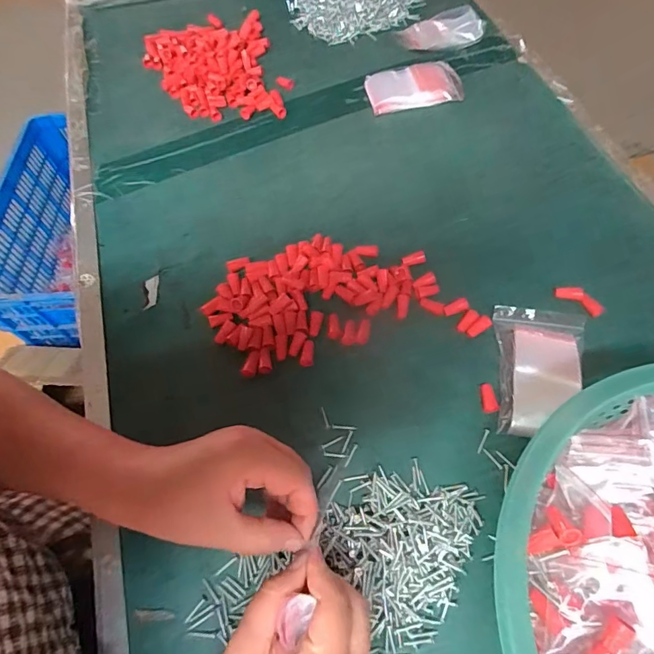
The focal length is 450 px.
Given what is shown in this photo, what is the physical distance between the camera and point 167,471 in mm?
263

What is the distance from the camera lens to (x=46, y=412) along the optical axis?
30.4 centimetres

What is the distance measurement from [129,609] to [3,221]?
1.19 m

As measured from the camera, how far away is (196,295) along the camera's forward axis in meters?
0.44

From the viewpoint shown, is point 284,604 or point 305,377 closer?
point 284,604

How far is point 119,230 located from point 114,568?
0.33m

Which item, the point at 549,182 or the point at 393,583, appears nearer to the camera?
the point at 393,583

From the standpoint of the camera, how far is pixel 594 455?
10.43 inches

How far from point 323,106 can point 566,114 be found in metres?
0.30

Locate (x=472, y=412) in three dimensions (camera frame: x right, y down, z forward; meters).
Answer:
(0.119, 0.070, 0.368)

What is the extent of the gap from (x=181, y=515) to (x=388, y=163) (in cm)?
42.4

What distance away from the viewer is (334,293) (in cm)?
42.9

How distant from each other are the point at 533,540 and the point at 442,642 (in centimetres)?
10.2

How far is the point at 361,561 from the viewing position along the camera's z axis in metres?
0.31

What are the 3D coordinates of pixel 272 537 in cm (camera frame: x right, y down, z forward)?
(-3.1, 12.1, 26.0)

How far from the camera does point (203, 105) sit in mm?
574

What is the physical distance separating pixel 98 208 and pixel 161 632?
1.361 feet

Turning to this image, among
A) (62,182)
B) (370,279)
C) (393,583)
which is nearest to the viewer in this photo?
(393,583)

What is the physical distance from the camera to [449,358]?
393 mm

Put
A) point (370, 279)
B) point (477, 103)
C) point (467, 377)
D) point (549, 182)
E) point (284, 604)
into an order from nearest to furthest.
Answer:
1. point (284, 604)
2. point (467, 377)
3. point (370, 279)
4. point (549, 182)
5. point (477, 103)

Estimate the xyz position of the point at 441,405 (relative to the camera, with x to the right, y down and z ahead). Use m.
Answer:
(0.095, 0.065, 0.373)

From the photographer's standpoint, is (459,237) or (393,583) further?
(459,237)

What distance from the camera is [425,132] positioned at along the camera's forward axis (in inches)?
21.25
